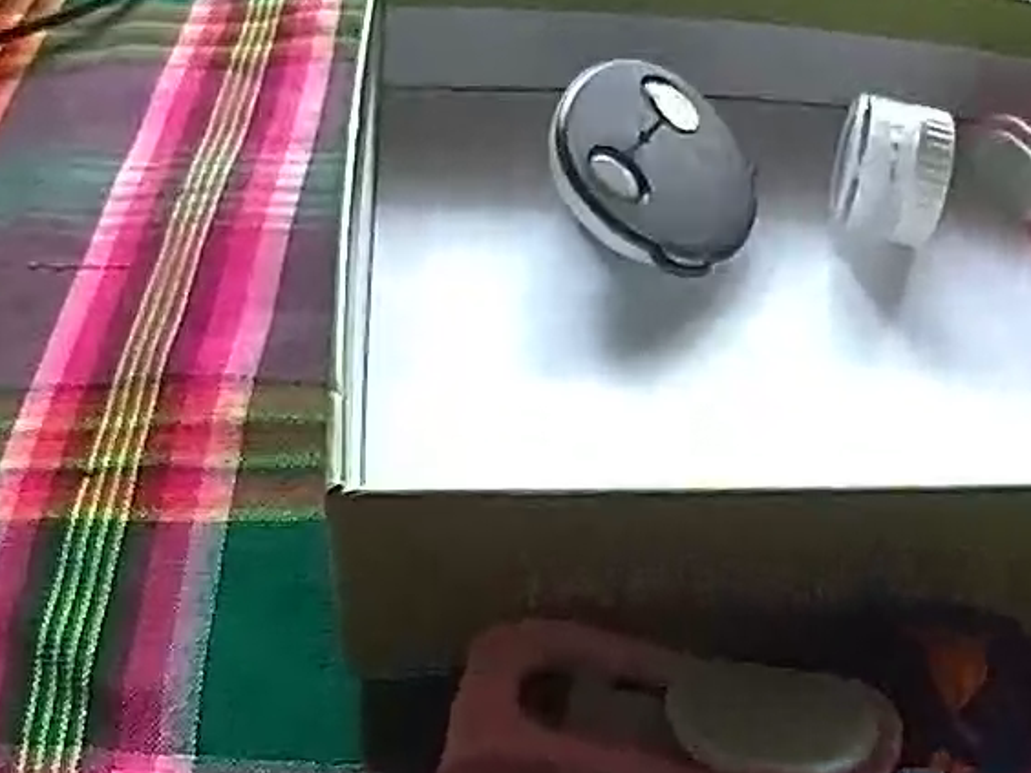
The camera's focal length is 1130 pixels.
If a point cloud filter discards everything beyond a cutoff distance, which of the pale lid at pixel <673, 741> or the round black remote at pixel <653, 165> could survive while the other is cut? The pale lid
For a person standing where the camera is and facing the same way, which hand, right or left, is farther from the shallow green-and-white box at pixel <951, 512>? Left
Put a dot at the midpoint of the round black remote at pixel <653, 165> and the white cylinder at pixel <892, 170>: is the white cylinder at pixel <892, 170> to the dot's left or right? Right
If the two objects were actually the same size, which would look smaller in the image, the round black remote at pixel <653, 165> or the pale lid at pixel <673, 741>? The round black remote
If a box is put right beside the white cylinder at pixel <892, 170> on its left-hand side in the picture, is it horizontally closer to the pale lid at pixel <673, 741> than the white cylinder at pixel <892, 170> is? Yes
